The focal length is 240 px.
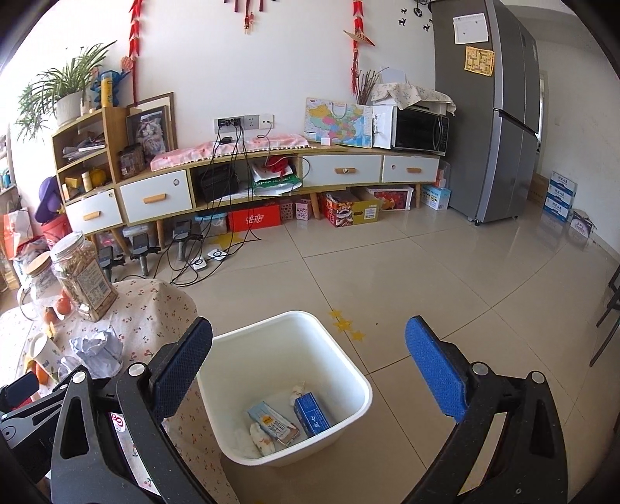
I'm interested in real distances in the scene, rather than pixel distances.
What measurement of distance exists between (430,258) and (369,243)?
0.31 metres

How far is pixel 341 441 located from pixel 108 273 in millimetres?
1158

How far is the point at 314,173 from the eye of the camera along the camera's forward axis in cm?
116.6

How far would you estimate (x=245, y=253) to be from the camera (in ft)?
3.50

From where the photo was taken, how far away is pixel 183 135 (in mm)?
1079

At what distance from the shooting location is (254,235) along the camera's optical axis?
1.20 metres

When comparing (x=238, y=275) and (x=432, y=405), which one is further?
(x=238, y=275)

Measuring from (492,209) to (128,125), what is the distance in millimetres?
2310

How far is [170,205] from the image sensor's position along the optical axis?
98.9 cm

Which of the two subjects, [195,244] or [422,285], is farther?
[195,244]

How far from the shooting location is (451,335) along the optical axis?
646 mm

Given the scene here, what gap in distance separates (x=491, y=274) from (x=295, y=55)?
1.57 metres

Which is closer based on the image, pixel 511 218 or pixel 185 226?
pixel 185 226

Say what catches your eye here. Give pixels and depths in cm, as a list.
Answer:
- lighter carton (271,422): 43.1 cm

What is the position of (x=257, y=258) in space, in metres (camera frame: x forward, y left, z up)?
(1.035, 0.232, -0.020)

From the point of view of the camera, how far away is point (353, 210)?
1.26 meters

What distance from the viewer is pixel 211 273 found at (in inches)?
36.82

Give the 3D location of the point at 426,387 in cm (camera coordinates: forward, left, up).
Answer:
(50.9, -30.8, -35.6)
